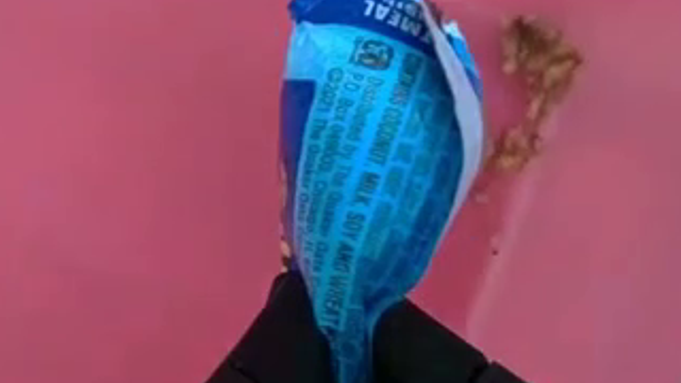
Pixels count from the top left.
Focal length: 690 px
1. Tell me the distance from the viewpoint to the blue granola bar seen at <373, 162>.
roughly 8.4 centimeters
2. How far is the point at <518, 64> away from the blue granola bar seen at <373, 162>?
roughly 10.5 centimeters
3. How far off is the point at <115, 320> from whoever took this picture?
roughly 16.9 centimeters
